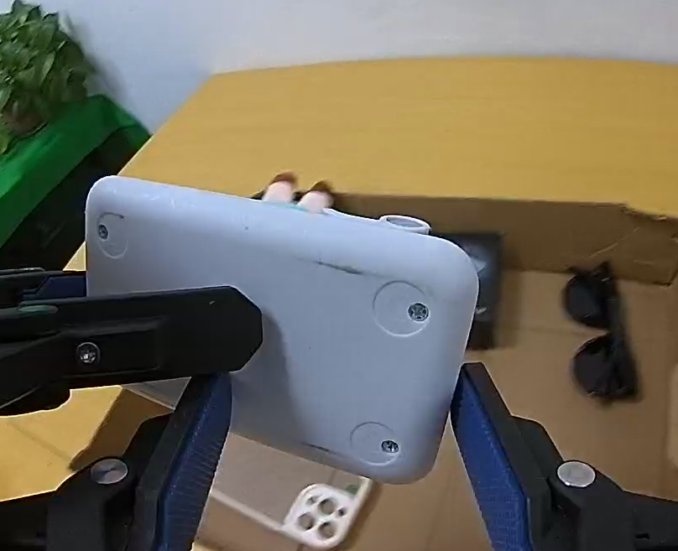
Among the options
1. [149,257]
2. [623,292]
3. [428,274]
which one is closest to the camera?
[428,274]

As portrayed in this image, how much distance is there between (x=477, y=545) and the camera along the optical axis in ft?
1.077

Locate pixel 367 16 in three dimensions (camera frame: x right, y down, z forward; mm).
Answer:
(50, -443, 806)

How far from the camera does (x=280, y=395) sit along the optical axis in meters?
0.125

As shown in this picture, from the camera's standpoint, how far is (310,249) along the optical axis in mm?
111

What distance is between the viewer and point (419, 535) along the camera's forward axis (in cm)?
34.5

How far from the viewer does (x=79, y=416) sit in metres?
0.503

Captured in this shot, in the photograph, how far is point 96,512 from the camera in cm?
6.7

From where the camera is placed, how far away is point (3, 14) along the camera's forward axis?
0.988 metres

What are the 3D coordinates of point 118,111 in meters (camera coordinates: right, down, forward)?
(-0.570, -0.417, 1.197)

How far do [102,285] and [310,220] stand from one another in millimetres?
67

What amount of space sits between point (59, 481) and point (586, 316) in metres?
0.539

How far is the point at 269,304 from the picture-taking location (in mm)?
119

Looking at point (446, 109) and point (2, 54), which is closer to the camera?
point (446, 109)

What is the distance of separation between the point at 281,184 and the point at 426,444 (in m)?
0.422

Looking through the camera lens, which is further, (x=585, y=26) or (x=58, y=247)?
(x=58, y=247)

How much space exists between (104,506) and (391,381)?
0.066 metres

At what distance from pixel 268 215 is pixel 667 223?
15.72 inches

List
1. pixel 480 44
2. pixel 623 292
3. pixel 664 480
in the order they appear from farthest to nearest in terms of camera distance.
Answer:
pixel 480 44
pixel 623 292
pixel 664 480

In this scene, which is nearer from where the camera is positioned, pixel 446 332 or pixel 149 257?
pixel 446 332

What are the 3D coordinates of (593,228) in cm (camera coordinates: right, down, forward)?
(22.6, -3.9, 41.8)

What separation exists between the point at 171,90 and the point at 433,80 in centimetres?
63.8

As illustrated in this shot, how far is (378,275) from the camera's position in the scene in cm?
10.7
